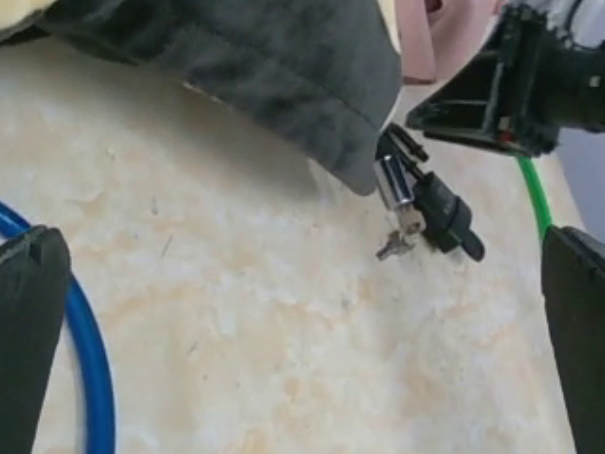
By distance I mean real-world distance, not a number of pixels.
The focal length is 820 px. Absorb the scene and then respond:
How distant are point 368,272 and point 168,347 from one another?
19.4cm

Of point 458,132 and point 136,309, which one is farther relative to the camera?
point 458,132

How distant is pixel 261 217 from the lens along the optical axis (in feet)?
1.72

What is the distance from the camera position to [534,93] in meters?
0.56

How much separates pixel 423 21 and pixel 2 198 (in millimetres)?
370

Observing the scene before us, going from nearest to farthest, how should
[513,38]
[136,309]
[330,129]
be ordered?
1. [136,309]
2. [330,129]
3. [513,38]

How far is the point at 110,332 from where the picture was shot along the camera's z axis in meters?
0.41

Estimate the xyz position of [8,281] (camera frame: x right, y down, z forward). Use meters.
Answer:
(-0.043, 0.008, 0.121)

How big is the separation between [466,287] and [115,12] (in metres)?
0.41

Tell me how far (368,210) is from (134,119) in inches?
8.23

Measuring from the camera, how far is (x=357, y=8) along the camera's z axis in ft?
1.43

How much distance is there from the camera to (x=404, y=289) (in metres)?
0.60

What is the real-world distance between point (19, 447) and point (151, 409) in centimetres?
28.6

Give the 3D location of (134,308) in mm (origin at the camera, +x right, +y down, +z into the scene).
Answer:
(-86, 41, 424)

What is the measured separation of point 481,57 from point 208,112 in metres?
0.21

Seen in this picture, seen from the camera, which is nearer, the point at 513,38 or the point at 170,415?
the point at 170,415

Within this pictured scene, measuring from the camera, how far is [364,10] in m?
0.44

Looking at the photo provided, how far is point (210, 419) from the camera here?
16.97 inches

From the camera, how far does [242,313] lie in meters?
0.48

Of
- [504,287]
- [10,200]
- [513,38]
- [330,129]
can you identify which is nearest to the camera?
[10,200]

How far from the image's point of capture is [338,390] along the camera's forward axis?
19.98 inches

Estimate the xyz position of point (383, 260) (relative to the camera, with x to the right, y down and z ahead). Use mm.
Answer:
(59, 24, 602)

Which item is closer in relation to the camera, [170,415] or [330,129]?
[170,415]
